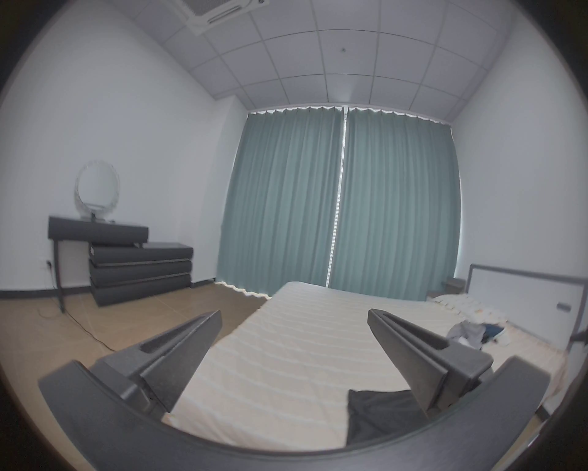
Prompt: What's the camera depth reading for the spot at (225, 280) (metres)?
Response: 2.25

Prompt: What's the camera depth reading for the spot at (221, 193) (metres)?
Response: 2.22

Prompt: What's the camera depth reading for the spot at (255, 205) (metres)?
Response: 2.20

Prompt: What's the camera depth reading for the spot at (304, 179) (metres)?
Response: 2.03

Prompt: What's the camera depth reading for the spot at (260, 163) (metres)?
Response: 2.23

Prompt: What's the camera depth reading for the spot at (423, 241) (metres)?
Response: 1.59

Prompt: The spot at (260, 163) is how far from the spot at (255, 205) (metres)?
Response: 0.66

